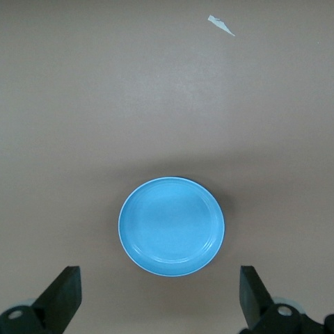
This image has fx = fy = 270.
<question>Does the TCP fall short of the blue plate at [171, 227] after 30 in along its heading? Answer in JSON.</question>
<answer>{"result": false}</answer>
